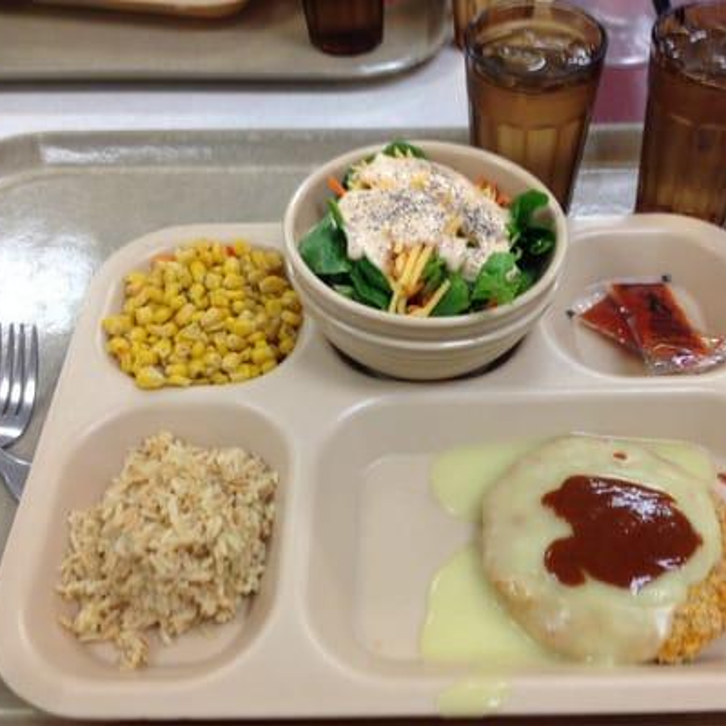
In the real world, how long is the seasoned rice pile at (167, 545)?
Approximately 103 mm
i wonder if the sweet corn pile at (206, 316) is wider than 50 mm
Write 1 for yes and 0 for no.
1
I'd like the distance from the camera to the beige cafeteria tray at (387, 485).
Approximately 568 mm
What depth does the camera see the tray compartment at (420, 534) at?
Approximately 550 mm
Set the gripper width for the melted cheese on cutlet at (592, 601): how wide is it?
Approximately 99 mm
Out of the sweet corn pile at (206, 316) and the melted cheese on cutlet at (592, 601), which one is the farther away?
The sweet corn pile
